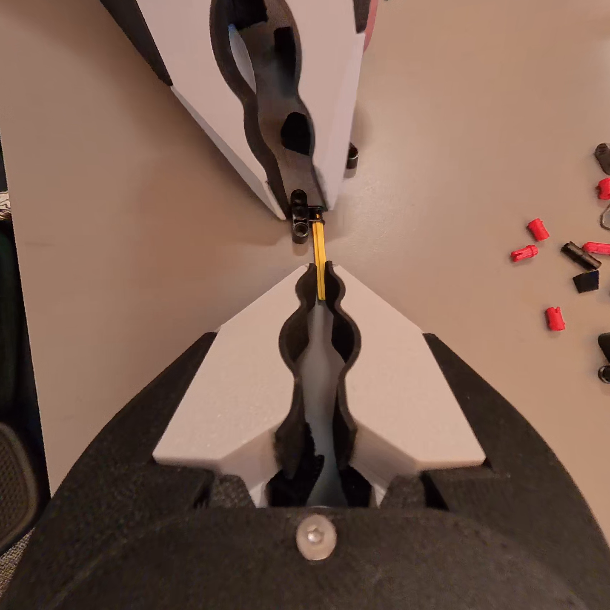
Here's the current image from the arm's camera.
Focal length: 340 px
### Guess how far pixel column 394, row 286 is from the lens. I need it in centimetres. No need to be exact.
Its depth is about 15 cm.

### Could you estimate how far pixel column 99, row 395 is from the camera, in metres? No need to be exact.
Its depth is about 0.15 m.

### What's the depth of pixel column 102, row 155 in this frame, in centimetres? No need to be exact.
Roughly 18 cm.

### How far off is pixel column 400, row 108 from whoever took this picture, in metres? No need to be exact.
Its depth is about 0.17 m.

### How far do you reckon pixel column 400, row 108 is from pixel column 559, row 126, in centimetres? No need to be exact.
The distance is about 8 cm.

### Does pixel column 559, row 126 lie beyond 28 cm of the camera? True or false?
false

